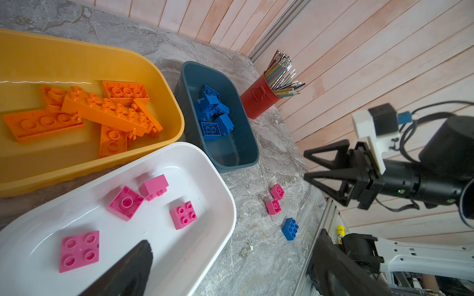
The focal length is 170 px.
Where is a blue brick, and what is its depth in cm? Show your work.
Pixel: (290, 227)
Endpoints: (286, 238), (293, 219)
Apparent size = sqrt((293 - 286)**2 + (238 - 219)**2) = 20 px
True size ~ 5.3 cm
Distance = focal length * true size / apparent size = 170 * 5.3 / 20 = 45.0 cm
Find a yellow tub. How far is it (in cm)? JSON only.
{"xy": [40, 60], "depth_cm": 21.2}
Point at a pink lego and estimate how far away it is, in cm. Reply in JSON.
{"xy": [79, 247], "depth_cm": 18.2}
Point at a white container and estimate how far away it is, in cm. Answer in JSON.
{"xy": [186, 250], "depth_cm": 26.8}
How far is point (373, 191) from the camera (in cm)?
25.3
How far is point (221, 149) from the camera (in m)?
0.414
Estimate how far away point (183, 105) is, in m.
0.344
